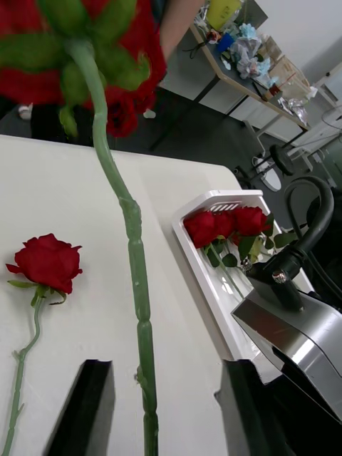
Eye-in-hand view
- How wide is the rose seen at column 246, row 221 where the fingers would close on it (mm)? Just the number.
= 66
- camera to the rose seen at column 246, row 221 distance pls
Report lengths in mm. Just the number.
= 626
